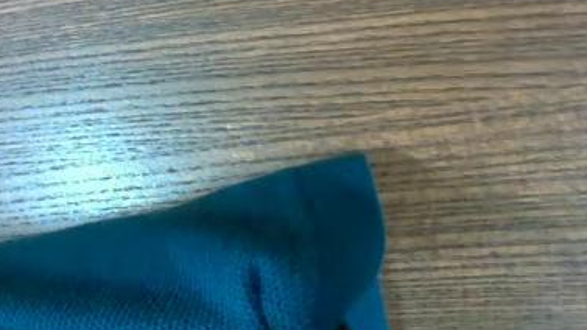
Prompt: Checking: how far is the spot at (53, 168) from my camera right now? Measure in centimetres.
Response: About 15.4 cm.

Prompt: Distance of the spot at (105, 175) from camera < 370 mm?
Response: Yes.

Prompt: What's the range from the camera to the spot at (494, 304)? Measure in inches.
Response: About 4.8 in.

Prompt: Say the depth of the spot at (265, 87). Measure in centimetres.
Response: About 13.5 cm.

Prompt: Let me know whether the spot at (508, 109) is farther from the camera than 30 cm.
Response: No.

